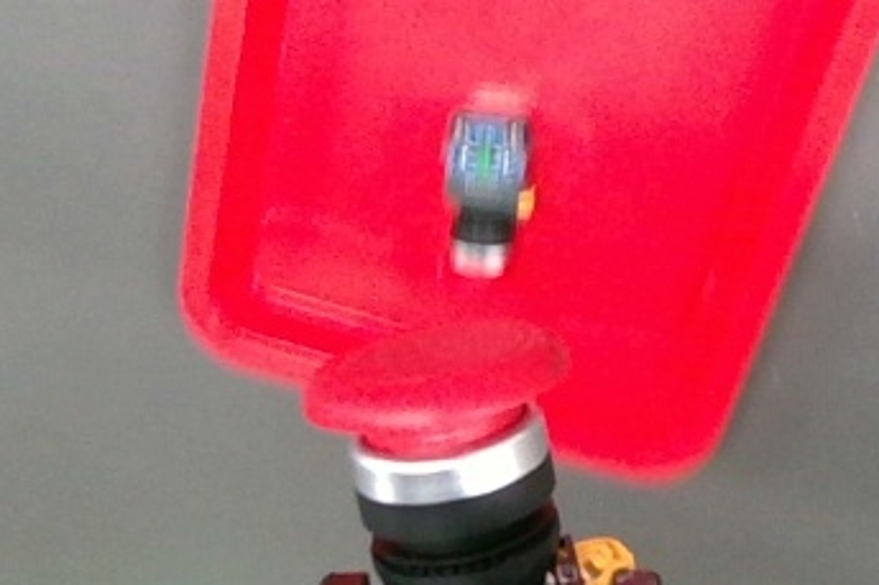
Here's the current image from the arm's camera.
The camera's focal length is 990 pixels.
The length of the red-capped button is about 3.8 centimetres.
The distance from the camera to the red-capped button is 13.4 centimetres.
